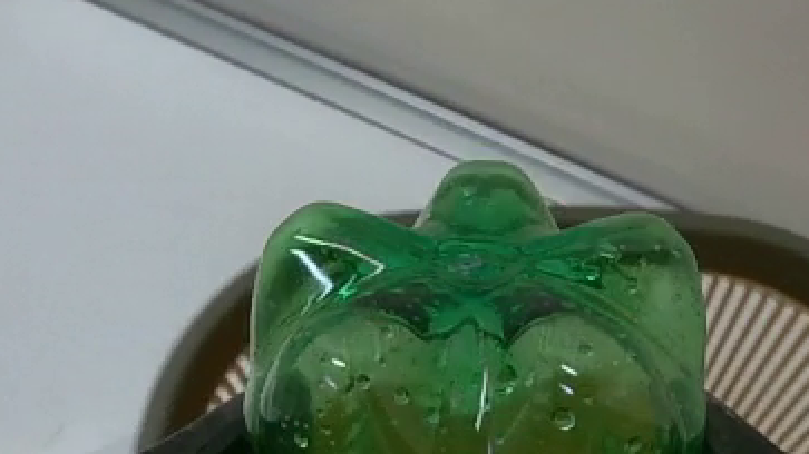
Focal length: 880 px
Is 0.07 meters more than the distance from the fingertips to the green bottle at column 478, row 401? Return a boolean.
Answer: True
